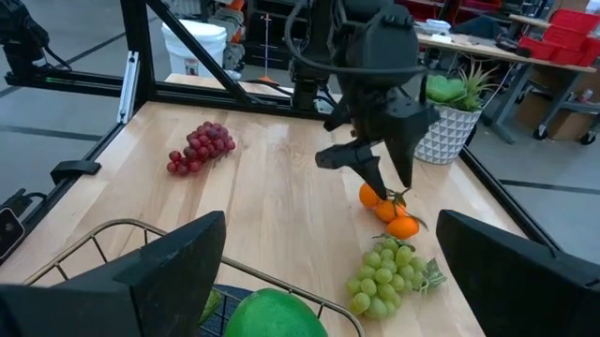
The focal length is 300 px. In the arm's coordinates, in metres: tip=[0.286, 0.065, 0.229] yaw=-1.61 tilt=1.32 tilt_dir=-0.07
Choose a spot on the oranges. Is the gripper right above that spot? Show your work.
Oranges: at (385, 208)
Where the gripper would land: below the picture
Gap right in the picture ≈ 0.146 m
Gap up in the picture ≈ 0.266 m
Picture right, in the arm's axes = (cos(yaw), sin(yaw)) = (cos(-1.61), sin(-1.61)) = (-0.039, -0.999)
Picture up, in the arm's axes = (-sin(yaw), cos(yaw)) = (0.999, -0.039)
Move = gap right × picture right + gap up × picture up = 0.146 × (-0.039, -0.999) + 0.266 × (0.999, -0.039) = (0.260, -0.156) m
Target = tip + move = (0.286, 0.065) + (0.260, -0.156) = (0.546, -0.091) m
Length of the move = √(0.260² + (-0.156)²) = 0.303 m
Lined up (within 0.02 m)? 0.303 ≥ 0.02, so no
